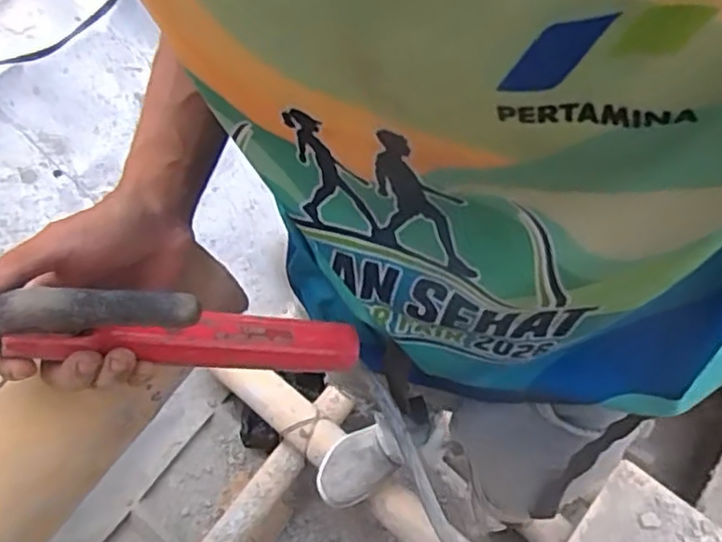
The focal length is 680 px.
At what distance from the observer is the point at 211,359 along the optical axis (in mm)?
401

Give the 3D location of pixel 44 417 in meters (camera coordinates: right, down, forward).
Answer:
(-0.195, 0.090, 0.404)

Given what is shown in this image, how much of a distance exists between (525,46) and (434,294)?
0.165m

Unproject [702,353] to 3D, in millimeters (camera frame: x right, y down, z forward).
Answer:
(184, 44, 378)

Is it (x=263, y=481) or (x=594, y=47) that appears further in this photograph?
(x=263, y=481)

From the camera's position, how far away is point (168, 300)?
349 mm

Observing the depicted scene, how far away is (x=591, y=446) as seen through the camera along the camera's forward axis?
1.667 ft

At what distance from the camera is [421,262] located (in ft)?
1.030

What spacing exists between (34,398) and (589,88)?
1.200 feet

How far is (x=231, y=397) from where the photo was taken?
1.498 meters

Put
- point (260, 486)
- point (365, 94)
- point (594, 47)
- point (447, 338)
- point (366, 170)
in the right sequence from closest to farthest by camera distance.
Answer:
point (594, 47)
point (365, 94)
point (366, 170)
point (447, 338)
point (260, 486)

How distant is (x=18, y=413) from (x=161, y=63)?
0.770 ft

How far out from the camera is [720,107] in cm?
17.3

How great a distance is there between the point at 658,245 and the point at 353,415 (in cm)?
121.9

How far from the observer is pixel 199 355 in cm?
39.6

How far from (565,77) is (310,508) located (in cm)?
145.2

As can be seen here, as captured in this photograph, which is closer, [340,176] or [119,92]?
[340,176]

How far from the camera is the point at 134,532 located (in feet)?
4.473

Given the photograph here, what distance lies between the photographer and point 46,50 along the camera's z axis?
1.190 m

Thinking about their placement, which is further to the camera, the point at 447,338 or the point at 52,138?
the point at 52,138

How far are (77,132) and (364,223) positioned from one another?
106.3cm

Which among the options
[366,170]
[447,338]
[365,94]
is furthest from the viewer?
[447,338]

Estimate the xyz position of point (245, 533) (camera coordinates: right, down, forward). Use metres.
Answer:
(-0.228, 0.514, 1.315)
